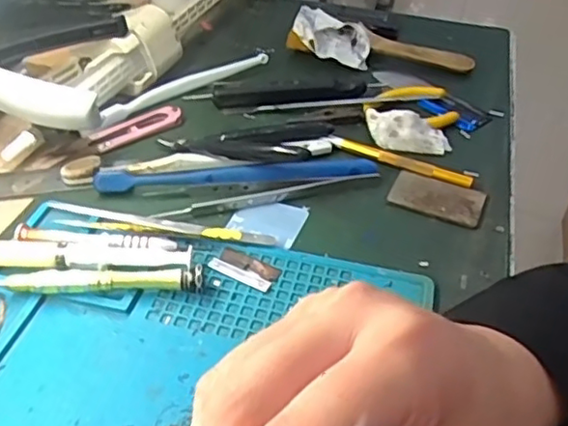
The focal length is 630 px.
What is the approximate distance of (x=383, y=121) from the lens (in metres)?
0.464

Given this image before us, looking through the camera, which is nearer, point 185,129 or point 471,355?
point 471,355

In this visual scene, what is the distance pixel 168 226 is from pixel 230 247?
0.041 metres

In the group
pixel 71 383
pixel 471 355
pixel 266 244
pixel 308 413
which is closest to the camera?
pixel 308 413

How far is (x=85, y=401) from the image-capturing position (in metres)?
0.308

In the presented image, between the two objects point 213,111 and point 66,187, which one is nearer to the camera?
point 66,187

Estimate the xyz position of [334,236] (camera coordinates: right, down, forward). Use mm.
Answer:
(32, 14, 400)

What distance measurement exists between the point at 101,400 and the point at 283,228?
0.148m

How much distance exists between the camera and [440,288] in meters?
0.364

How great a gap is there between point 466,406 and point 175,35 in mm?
420

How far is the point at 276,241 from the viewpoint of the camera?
38.8 cm

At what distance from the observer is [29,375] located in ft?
1.043

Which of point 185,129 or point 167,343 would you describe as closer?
point 167,343

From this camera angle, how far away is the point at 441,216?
409mm

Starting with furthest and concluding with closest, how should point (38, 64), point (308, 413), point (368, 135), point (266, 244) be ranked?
point (38, 64) → point (368, 135) → point (266, 244) → point (308, 413)

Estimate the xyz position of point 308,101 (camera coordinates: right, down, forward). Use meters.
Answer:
(0.019, -0.087, 0.493)

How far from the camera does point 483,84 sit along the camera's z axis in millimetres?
526

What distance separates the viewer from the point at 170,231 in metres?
0.383

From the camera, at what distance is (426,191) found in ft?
1.393

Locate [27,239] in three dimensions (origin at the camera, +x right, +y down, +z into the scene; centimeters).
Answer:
(-14.8, 1.5, 37.1)

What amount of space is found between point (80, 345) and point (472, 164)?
0.932ft

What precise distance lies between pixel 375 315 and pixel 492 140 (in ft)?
1.078
